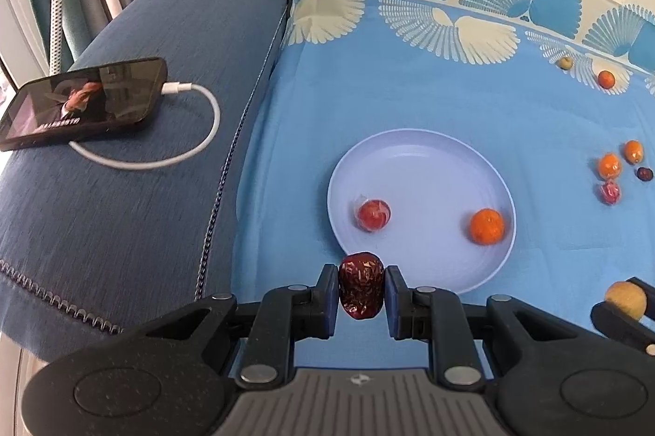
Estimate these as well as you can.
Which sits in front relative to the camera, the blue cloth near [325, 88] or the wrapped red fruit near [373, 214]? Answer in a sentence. Weighing the blue cloth near [325, 88] against the wrapped red fruit near [373, 214] for camera distance, the nearer is the wrapped red fruit.
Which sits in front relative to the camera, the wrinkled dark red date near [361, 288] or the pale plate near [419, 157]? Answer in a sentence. Weighing the wrinkled dark red date near [361, 288] against the pale plate near [419, 157] for camera distance, the nearer is the wrinkled dark red date.
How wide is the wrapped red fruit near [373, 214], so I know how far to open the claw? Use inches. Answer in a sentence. The breadth of the wrapped red fruit near [373, 214] is about 1.4 inches.
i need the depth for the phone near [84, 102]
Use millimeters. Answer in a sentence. From the viewpoint of this photo, the phone near [84, 102] is 193 millimeters away.
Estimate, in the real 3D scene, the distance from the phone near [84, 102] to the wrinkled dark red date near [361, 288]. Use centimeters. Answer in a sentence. A string stretched from the phone near [84, 102] to the wrinkled dark red date near [361, 288] would measure 24.3 centimeters.
